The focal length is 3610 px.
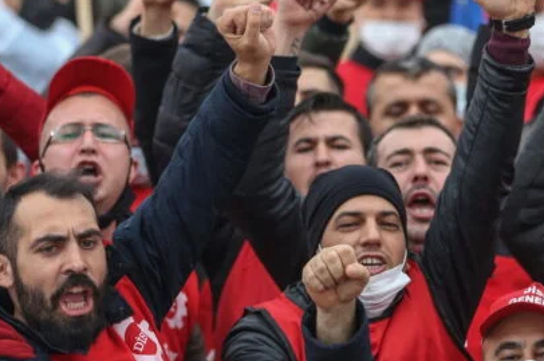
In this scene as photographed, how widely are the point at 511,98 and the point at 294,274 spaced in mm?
1337

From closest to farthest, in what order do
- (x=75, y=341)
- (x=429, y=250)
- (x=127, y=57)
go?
1. (x=75, y=341)
2. (x=429, y=250)
3. (x=127, y=57)

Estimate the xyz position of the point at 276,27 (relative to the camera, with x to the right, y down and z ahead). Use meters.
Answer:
(0.01, -0.47, 11.19)

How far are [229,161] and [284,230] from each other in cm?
131

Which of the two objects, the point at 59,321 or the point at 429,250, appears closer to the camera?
the point at 59,321

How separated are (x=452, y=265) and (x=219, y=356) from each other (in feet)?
3.19

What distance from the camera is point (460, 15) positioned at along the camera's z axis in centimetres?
1954

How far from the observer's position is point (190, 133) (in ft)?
33.3

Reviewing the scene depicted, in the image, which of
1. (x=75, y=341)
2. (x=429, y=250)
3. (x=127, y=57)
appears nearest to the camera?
(x=75, y=341)

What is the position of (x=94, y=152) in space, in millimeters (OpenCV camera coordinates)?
(-554, -88, 11309)

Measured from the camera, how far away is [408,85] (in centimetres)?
1388

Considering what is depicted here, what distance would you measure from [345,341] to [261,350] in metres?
0.70

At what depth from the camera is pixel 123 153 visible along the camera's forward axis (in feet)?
37.6

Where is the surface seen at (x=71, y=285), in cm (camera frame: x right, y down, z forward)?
(-52, 27, 932)

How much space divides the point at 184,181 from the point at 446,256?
1084mm

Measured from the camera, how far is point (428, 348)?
1046 centimetres

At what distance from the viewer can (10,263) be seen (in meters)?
9.50

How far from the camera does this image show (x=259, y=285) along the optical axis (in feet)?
39.2

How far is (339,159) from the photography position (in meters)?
12.4

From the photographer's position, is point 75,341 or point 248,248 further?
point 248,248

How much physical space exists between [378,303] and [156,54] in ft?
7.00

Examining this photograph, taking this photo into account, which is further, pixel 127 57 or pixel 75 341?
pixel 127 57

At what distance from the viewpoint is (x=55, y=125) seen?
11569 millimetres
